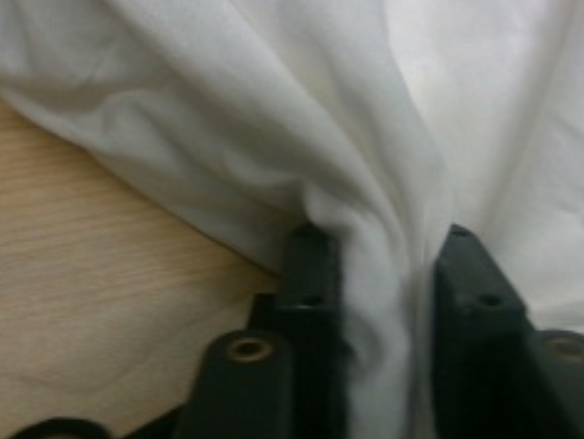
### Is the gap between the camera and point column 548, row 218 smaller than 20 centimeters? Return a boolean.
True

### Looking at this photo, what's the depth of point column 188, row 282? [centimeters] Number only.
9.9

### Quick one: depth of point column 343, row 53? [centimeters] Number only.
9.6

